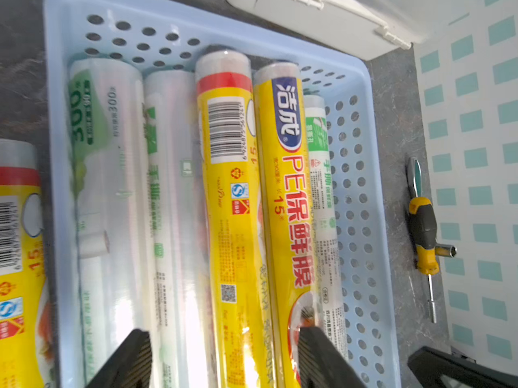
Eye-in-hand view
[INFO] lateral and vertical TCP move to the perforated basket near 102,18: 6.4 cm left, then 10.0 cm up.
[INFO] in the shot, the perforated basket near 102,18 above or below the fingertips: Above.
